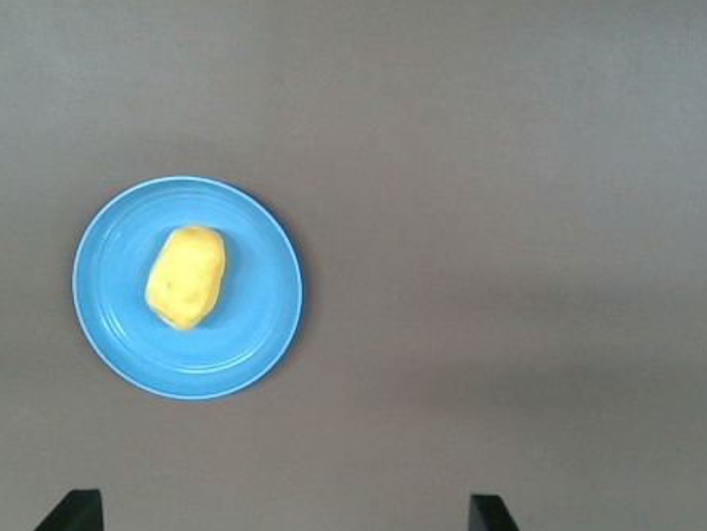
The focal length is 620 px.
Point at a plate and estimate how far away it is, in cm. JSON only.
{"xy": [212, 359], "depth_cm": 56.7}
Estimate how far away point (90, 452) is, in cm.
58.9
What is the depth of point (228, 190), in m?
0.521
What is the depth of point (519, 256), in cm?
55.3
